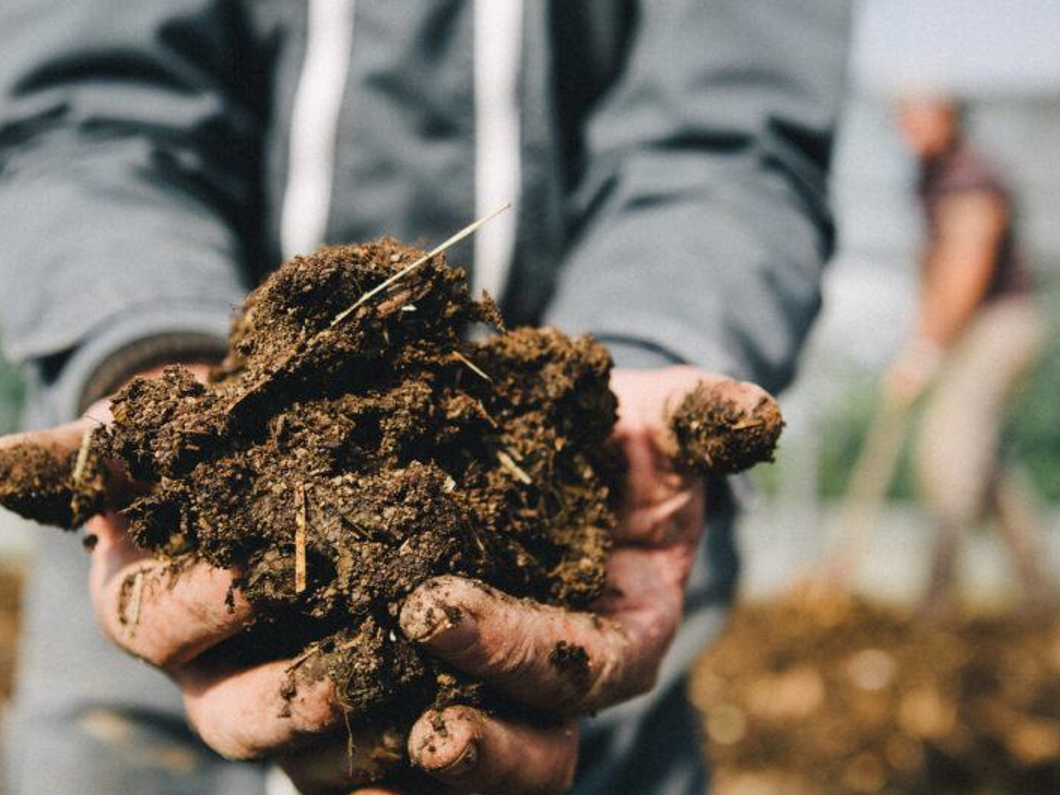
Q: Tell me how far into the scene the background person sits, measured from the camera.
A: 3.36 m
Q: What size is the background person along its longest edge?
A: 1.60 m
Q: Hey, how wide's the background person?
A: 0.47 m
